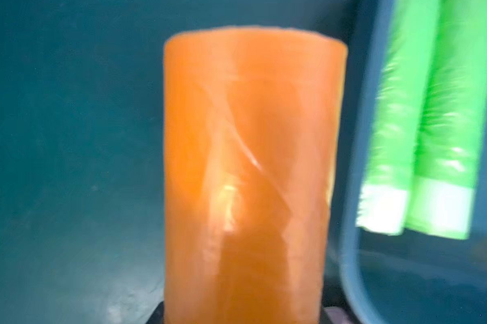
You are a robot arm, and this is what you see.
<question>Tell me if the tool tip is pointed at the labelled green roll at column 387, row 177 with no more than 5 cm of miss.</question>
<answer>no</answer>
<question>Looking at this wrist-camera photo, should the end effector go up or down to be pointed right at the orange roll at column 252, row 81? Tell me briefly.</question>
<answer>In the picture, up.</answer>
<question>Would the hand remain short of the labelled green roll at column 387, row 177 following a 10 cm forward move along its axis?</question>
<answer>no</answer>
<question>How far is the orange roll at column 252, row 81 from where the picture was taken? Tell me briefly.</question>
<answer>It's 5.5 cm away.</answer>
<question>How far left or right of the fingertips is the orange roll at column 252, row 81? Tell me briefly.</question>
<answer>Roughly 0.4 cm right.</answer>
